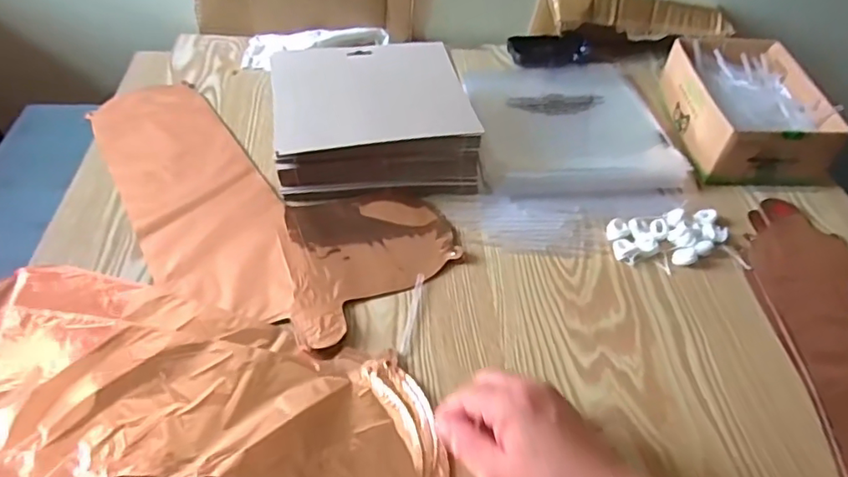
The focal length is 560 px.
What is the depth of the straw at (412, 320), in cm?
46.7
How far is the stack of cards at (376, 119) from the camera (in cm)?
59.1
